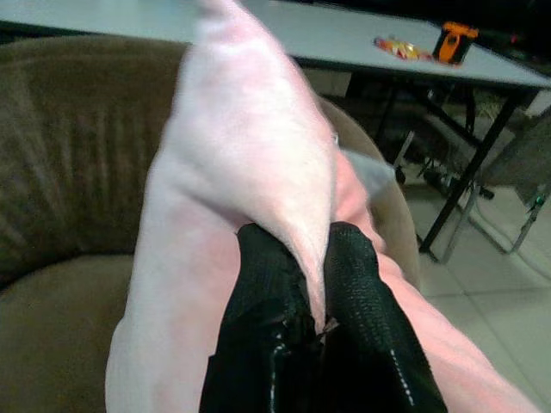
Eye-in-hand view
how far apart the point at [46, 74] and the point at [340, 317]
I need it in millimetres. -> The actual distance between the point at [46, 74] and the point at [340, 317] is close to 655 millimetres.
how far apart the point at [241, 298] and the point at [349, 239]
I need it in millimetres. -> The actual distance between the point at [241, 298] and the point at [349, 239] is close to 26 millimetres.
how far apart the point at [78, 240] and the point at [238, 109]
I need it in millimetres. -> The actual distance between the point at [78, 240] and the point at [238, 109] is close to 626 millimetres.
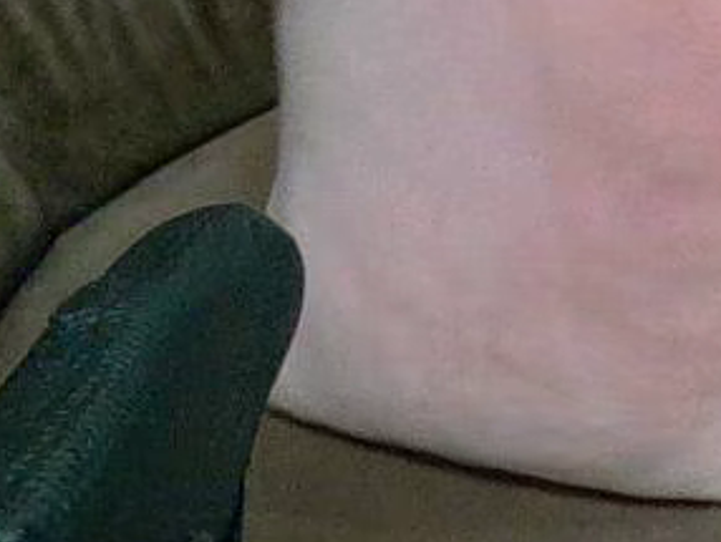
how far apart the point at [699, 170] and the point at [240, 23]
I need it in millimetres. -> The actual distance between the point at [699, 170] and the point at [240, 23] is close to 377 millimetres.
how far apart the point at [419, 56] and the point at [618, 417]
I need it in millimetres. -> The actual distance between the point at [419, 56] and the point at [618, 417] is close to 196 millimetres.
how far apart the point at [119, 286] and the point at [455, 245]
I need it in millimetres. -> The actual distance between the point at [119, 286] and the point at [455, 245] is close to 374 millimetres.
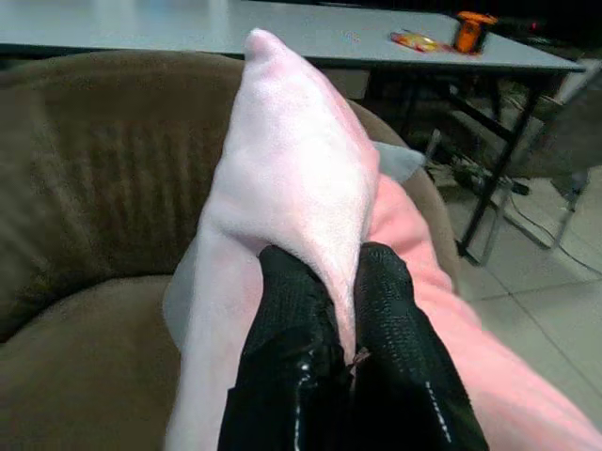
how far apart the point at [39, 274] and the point at [165, 109]
I need it in millimetres. -> The actual distance between the point at [39, 274] and the point at [165, 109] is close to 333 millimetres.
how far apart the point at [264, 175] and the point at [347, 126]
I need it in millimetres. -> The actual distance between the point at [264, 175] and the point at [347, 126] is close to 35 millimetres.
how far apart the point at [404, 273] and the point at [118, 236]
I need it in millimetres. -> The actual distance between the point at [404, 273] and the point at [118, 236] is close to 666 millimetres.
